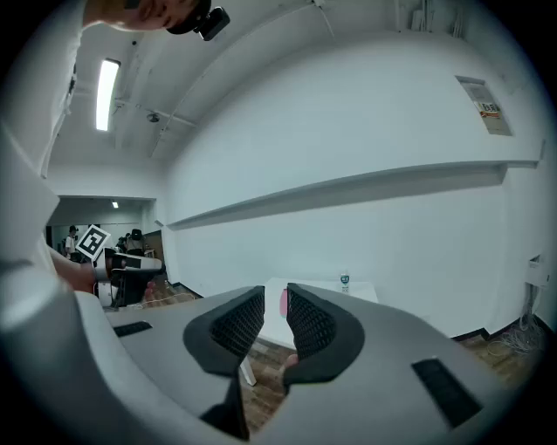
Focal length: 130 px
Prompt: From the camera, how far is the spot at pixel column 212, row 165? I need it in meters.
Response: Approx. 1.458 m.

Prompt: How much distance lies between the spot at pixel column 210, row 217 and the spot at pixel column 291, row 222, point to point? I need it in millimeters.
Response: Approx. 1244 mm.

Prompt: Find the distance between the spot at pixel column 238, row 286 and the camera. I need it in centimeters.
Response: Approx. 148.3 cm.

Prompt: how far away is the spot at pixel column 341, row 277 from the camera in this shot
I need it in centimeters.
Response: Approx. 69.7 cm.

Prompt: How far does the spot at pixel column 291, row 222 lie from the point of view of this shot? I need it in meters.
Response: Approx. 1.116 m.

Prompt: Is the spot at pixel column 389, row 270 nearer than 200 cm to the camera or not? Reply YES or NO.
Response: YES.

